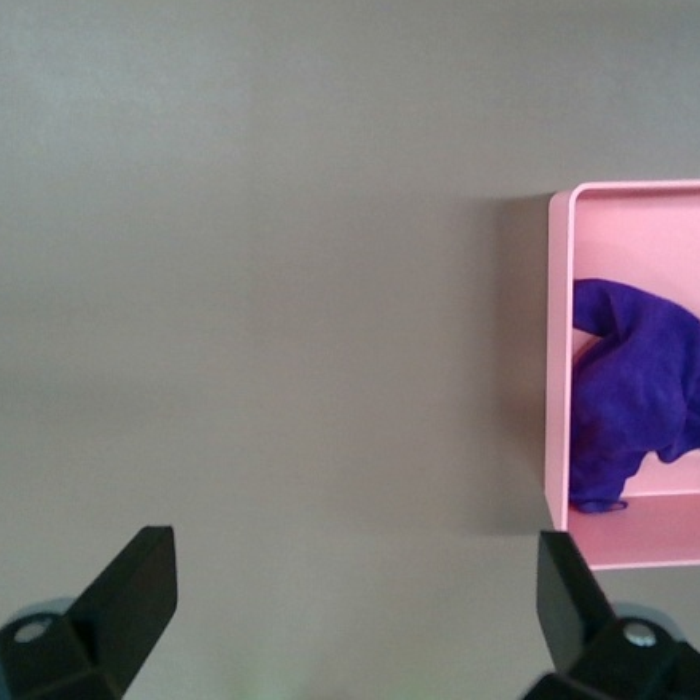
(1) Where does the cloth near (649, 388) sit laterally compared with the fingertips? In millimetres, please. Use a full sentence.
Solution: In the left-right direction, the cloth near (649, 388) is displaced from the claw by 233 mm to the right.
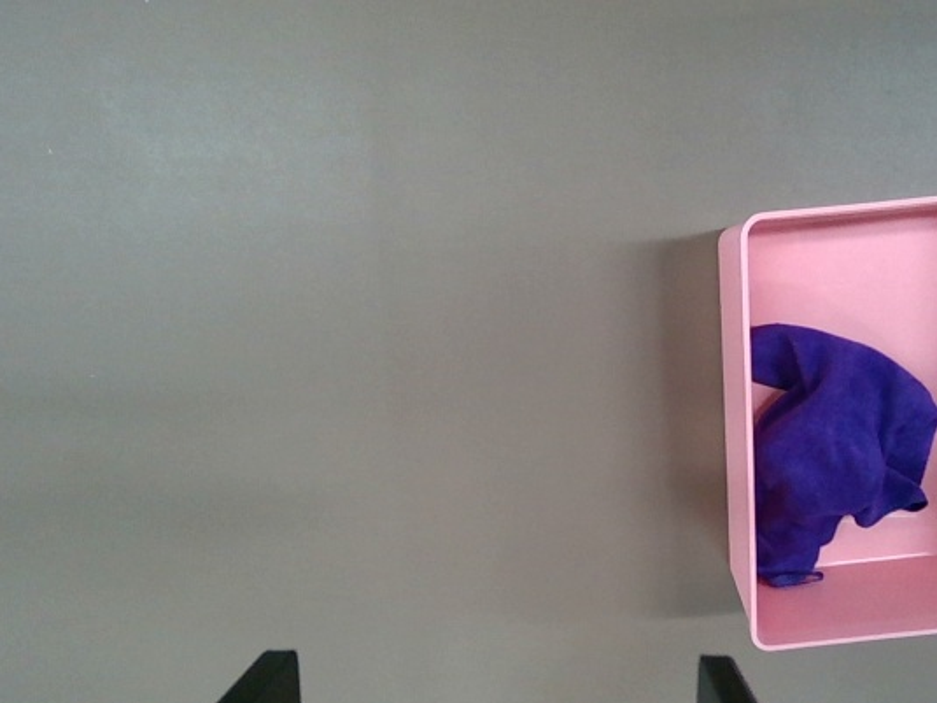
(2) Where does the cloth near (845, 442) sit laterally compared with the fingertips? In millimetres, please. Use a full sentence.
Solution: In the left-right direction, the cloth near (845, 442) is displaced from the claw by 247 mm to the right.
